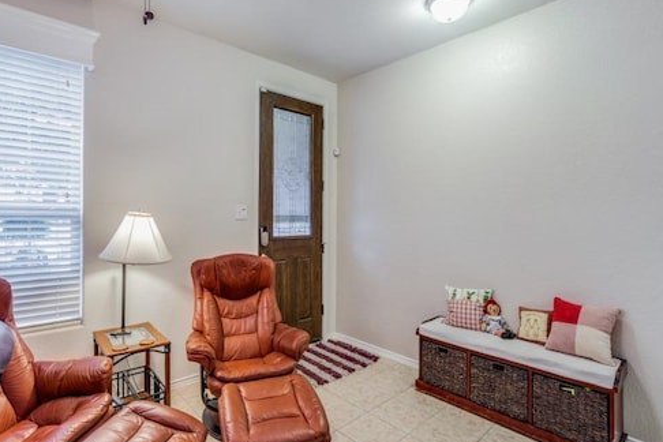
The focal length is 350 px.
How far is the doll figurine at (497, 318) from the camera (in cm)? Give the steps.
Endpoints: (488, 299), (511, 339)
True size: about 34.0 cm
Size in the image = sqrt((511 - 488)^2 + (339 - 299)^2) = 46 px
Depth = focal length * true size / size in the image = 350 * 34.0 / 46 = 258.7 cm
